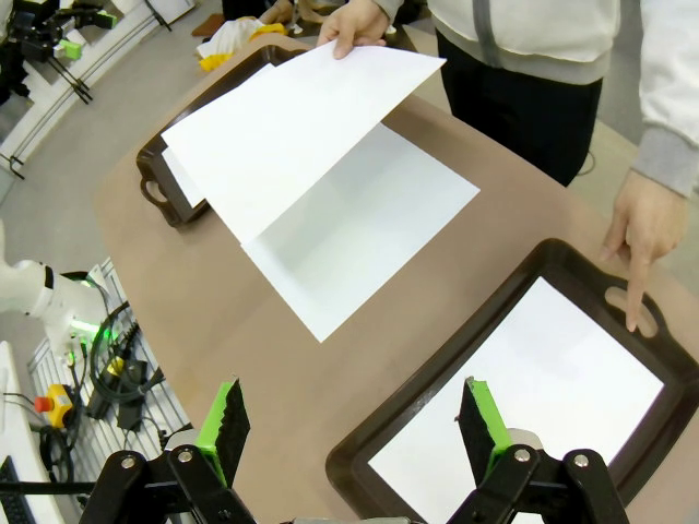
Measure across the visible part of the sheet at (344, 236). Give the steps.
Actual size: about 29.1 cm
Edges: (280, 294), (431, 158)
Size in the image = sqrt((431 - 280)^2 + (294 - 158)^2) = 203 px
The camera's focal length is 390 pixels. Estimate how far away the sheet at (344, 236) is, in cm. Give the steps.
Depth = focal length * actual size / size in the image = 390 * 29.1 / 203 = 55.9 cm
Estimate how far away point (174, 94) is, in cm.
230.7
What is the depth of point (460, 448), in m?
0.394
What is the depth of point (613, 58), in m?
1.558
